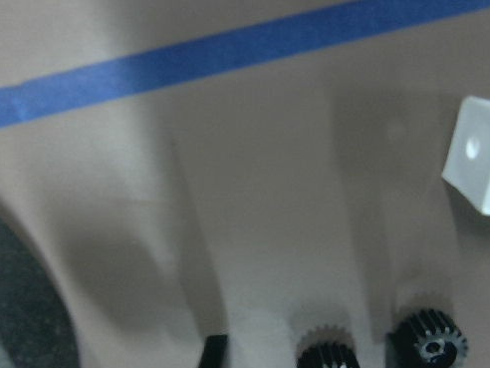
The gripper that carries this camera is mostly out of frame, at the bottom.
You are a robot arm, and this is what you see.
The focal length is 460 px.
### left/right distance from the fingertips to the small black toothed gear near (439, 341)
Answer in millimeters. Use signs: + is right.
43

### Up or down from the gripper's aim in the wrist cam: how far to the small black toothed gear near (439, 341), in millimeters? Use signs: + is down.
-10

### From where this photo was taken, how far away is the small black toothed gear near (439, 341), in millimeters?
152

